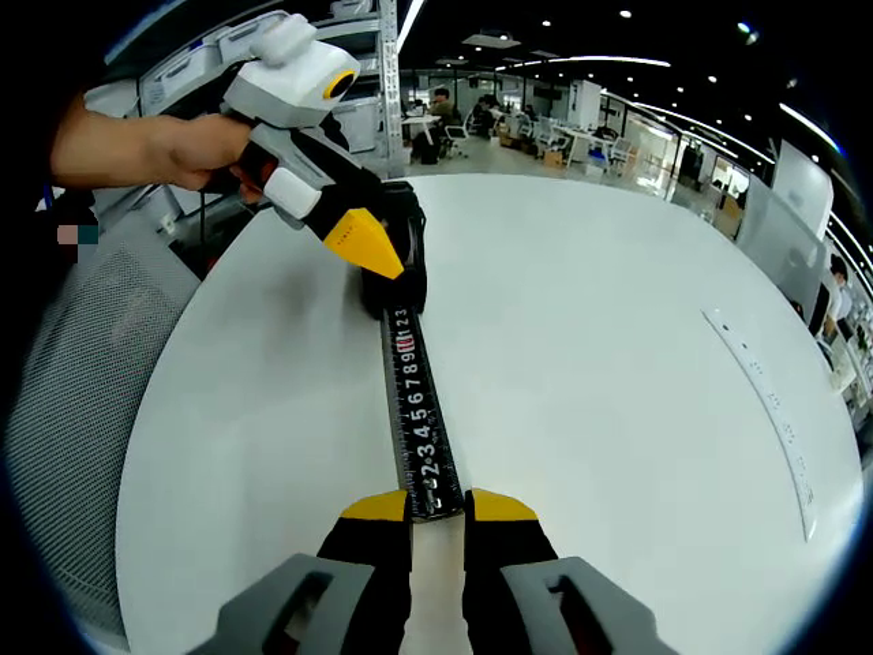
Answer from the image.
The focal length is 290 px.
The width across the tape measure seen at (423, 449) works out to 2.5 centimeters.
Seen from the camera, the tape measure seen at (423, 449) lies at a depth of 12.9 centimeters.
